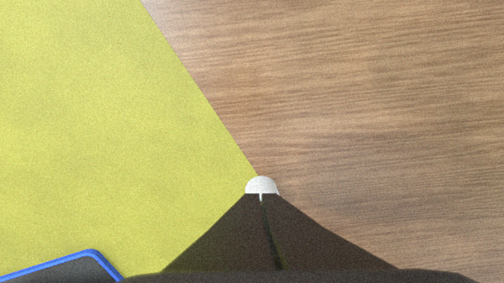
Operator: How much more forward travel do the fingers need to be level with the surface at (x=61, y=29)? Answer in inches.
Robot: Still 2.9 in.
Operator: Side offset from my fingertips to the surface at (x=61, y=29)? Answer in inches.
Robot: 4.7 in to the left, approximately.
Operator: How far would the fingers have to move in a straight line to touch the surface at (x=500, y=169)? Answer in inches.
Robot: 9.5 in away.
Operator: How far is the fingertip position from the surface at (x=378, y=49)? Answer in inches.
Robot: Around 5.3 in, I'd say.
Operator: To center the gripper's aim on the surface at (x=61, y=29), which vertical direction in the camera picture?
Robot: The gripper should go up.
